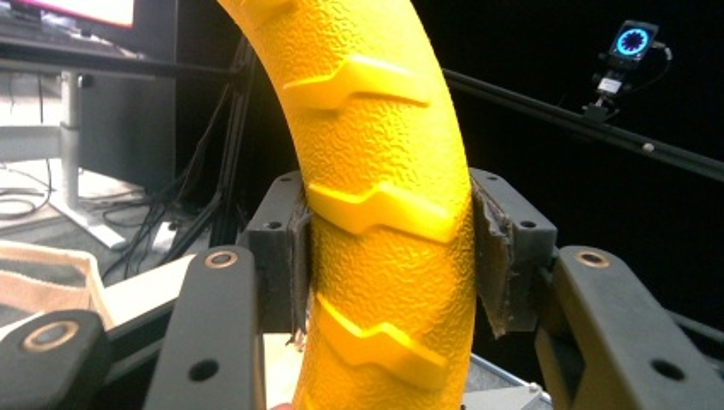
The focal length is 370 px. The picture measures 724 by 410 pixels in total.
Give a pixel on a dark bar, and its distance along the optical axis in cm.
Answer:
(589, 128), 90.9 cm

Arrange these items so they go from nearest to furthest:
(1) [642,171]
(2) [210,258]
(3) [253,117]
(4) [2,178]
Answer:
(2) [210,258], (1) [642,171], (3) [253,117], (4) [2,178]

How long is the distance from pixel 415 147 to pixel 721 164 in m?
1.068

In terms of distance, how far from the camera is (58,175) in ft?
5.455

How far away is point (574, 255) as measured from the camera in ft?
0.246

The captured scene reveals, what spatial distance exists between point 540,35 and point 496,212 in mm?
1054

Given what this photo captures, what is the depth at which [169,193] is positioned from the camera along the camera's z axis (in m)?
1.738

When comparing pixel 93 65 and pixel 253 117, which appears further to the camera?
pixel 253 117

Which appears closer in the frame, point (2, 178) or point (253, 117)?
point (253, 117)

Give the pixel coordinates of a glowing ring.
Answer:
(634, 41)

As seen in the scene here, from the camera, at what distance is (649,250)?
0.951 metres

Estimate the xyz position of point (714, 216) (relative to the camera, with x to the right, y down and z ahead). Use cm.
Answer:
(83.8, 2.6, 87.5)

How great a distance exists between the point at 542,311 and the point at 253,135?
1.440 m

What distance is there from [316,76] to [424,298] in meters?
0.055

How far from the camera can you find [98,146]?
71.09 inches

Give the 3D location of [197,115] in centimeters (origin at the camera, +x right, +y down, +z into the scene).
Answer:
(-69.9, -38.2, 156.6)

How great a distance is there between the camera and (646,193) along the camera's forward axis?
3.017ft

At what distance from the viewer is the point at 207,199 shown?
5.564 feet

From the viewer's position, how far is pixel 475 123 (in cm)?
105.5
